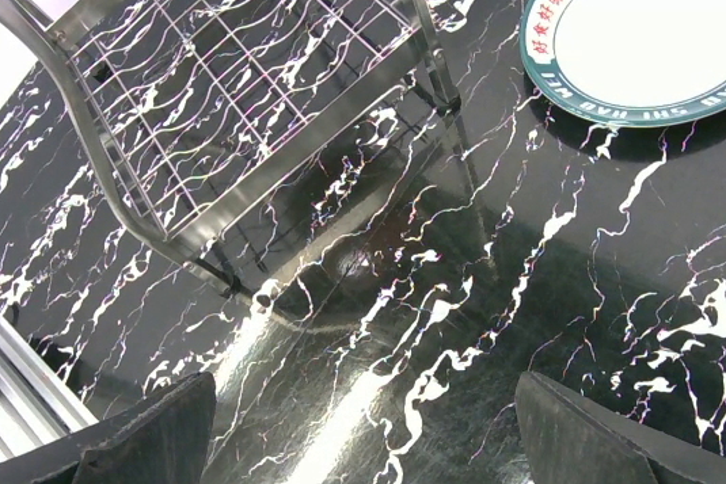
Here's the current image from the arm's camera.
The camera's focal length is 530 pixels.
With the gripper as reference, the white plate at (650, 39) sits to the right.
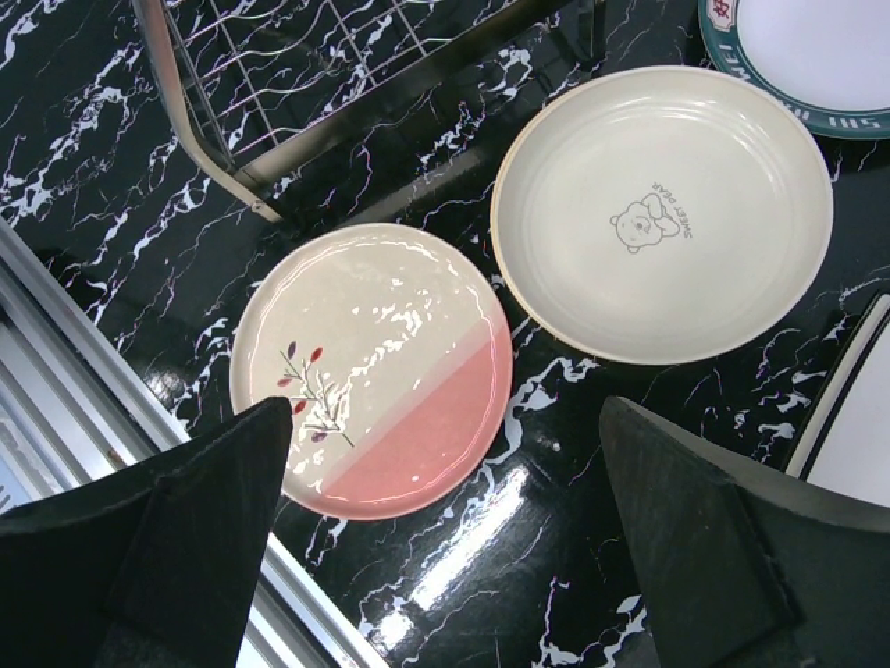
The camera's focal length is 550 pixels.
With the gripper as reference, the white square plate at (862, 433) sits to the right.
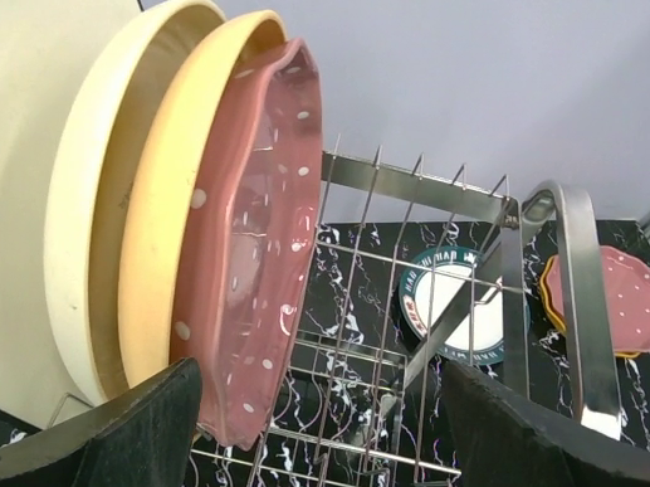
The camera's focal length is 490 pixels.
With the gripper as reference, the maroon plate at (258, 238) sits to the left.
